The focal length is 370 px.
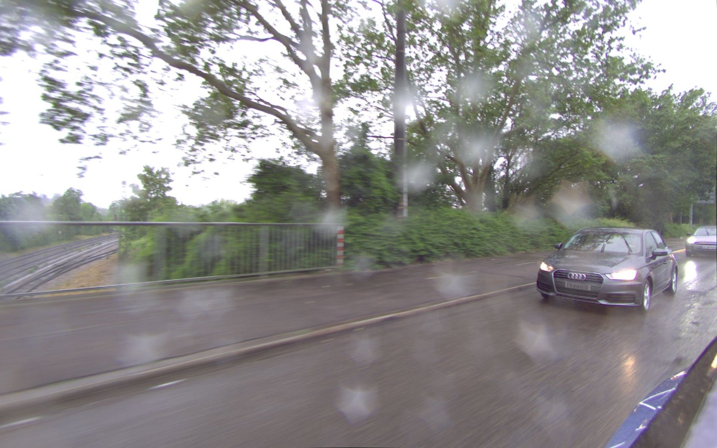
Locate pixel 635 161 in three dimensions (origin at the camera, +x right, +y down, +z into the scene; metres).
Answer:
(23.77, -4.77, 31.23)

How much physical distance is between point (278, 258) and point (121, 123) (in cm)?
928

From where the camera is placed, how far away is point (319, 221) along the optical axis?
9599 millimetres

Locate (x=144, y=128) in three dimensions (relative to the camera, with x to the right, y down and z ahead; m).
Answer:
(-7.12, -2.98, 12.62)

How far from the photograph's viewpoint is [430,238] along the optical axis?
458 inches

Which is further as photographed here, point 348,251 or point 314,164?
point 314,164

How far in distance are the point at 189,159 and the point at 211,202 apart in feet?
8.99

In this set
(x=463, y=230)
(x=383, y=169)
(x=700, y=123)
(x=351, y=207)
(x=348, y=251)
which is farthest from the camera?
(x=700, y=123)

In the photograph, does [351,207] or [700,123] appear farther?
[700,123]

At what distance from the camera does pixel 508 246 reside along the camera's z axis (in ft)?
50.7

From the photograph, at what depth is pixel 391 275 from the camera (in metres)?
8.97

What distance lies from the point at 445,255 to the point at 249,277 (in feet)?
23.6

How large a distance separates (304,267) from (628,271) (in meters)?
6.67

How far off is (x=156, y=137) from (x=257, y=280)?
790 cm

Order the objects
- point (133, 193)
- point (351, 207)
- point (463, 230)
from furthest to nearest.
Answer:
point (133, 193)
point (463, 230)
point (351, 207)

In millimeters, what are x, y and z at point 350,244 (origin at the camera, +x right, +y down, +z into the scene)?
(-86, 636, 9948)

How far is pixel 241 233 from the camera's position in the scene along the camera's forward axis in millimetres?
7730

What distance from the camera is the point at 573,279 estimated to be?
6.53m

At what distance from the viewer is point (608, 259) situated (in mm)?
6232

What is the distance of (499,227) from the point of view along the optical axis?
14.9 metres

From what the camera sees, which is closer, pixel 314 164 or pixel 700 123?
pixel 314 164

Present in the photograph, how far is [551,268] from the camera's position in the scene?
698 cm

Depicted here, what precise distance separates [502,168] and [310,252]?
69.7 feet
